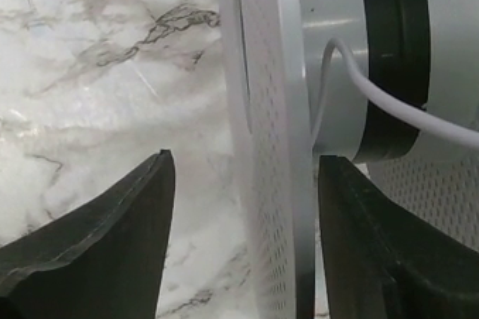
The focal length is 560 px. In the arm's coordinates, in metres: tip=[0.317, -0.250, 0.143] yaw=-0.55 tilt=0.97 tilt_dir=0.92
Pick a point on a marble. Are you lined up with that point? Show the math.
Marble: pixel (20, 23)
Spot straight below the gripper: (250, 170)
Gap right in the image: about -0.100 m
Gap up in the image: about 0.068 m
Image right, in the arm's axes = (cos(yaw), sin(yaw)) = (cos(-0.55), sin(-0.55)) = (0.853, -0.523)
Image up, in the arm's axes = (-sin(yaw), cos(yaw)) = (0.523, 0.853)
Move = gap right * image right + gap up * image up = -0.100 * (0.853, -0.523) + 0.068 * (0.523, 0.853) = (-0.050, 0.110) m
Goal = tip + move = (0.317, -0.250) + (-0.050, 0.110) = (0.267, -0.140) m
Length of the move = sqrt((-0.050)^2 + 0.110^2) = 0.121 m
Lined up (within 0.02 m)? 0.121 >= 0.02, so no
